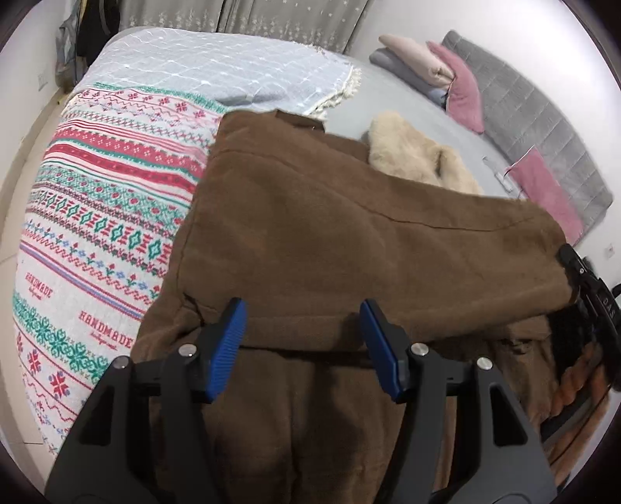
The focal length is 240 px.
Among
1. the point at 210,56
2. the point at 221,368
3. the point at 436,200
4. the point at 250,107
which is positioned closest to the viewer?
the point at 221,368

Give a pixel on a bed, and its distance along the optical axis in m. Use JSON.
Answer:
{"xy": [408, 101], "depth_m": 0.766}

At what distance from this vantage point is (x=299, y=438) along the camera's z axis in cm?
9.6

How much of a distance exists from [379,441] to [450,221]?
0.188 meters

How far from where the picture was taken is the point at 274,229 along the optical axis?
141 mm

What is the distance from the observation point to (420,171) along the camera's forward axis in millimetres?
279

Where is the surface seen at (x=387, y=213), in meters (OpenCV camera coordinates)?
(0.068, -0.024, 0.177)

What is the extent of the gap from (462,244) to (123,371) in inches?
9.39

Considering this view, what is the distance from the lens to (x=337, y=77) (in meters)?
0.585

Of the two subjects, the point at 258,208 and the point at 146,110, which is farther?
the point at 146,110

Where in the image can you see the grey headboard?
[543,128]

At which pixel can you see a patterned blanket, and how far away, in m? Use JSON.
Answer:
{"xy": [97, 216], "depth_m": 0.136}

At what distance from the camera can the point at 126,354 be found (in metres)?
0.098

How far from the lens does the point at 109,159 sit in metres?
0.171

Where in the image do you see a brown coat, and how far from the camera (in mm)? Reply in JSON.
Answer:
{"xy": [310, 232], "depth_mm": 144}

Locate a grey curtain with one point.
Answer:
(248, 15)

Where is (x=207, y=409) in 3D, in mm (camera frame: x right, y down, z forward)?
(-46, 81, 89)

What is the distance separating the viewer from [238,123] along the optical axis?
0.620ft

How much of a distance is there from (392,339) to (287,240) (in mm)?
82

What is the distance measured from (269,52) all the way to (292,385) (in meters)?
0.845

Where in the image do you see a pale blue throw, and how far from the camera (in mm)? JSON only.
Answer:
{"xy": [217, 73], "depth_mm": 366}

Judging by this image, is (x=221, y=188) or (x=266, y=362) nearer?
(x=266, y=362)

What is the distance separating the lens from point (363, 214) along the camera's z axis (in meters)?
0.164
